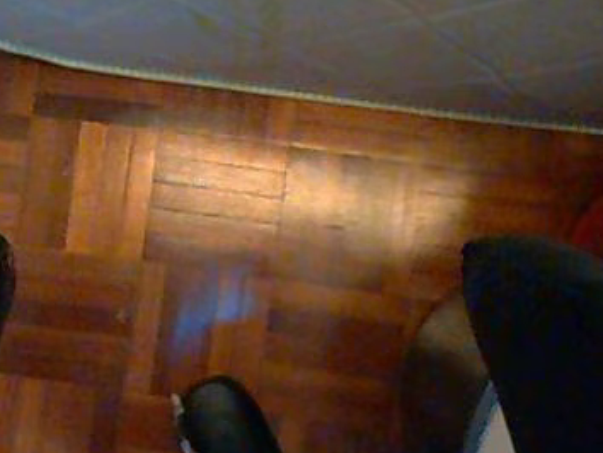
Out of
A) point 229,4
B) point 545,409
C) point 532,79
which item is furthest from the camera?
point 532,79

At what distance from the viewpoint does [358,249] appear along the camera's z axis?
0.653m

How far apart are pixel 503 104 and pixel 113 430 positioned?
458mm

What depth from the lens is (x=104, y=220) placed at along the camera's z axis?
63.8cm

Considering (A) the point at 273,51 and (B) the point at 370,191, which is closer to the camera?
(A) the point at 273,51

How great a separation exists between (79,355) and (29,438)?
3.70 inches

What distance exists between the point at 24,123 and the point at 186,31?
22.5 centimetres

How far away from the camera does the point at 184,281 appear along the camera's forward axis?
0.645 meters

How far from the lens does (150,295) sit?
0.643 metres

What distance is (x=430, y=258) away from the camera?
0.655 m

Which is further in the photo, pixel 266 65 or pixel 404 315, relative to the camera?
pixel 404 315

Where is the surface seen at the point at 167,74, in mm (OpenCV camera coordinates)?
(-123, -140, 620)

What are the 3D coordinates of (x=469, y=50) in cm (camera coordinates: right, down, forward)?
(11.1, -11.8, 47.5)

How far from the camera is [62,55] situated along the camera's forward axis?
600 mm

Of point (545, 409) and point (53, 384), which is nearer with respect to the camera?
point (545, 409)

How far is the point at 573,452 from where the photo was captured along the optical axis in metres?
0.080

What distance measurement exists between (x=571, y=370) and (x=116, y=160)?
598 millimetres

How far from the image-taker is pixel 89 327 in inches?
25.21

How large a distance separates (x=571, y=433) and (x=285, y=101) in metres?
0.584

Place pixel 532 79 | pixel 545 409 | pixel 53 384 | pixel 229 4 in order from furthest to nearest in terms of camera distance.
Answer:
pixel 53 384
pixel 532 79
pixel 229 4
pixel 545 409

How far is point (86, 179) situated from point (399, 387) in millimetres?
352

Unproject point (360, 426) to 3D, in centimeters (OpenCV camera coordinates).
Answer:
(5.3, 18.6, 65.7)

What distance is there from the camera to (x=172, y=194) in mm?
642
